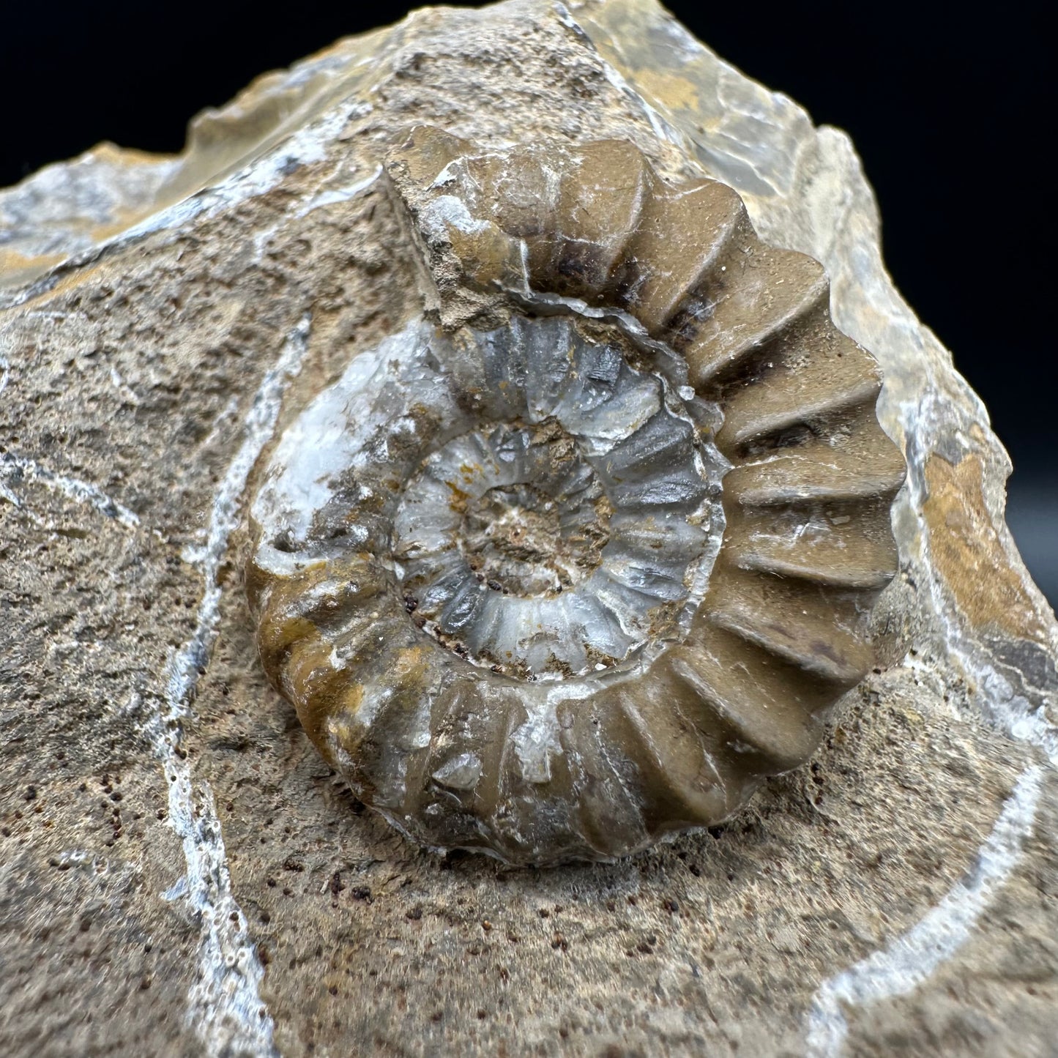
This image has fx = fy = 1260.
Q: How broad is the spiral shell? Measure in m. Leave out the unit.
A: 0.031
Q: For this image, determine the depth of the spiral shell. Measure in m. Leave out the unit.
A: 0.059
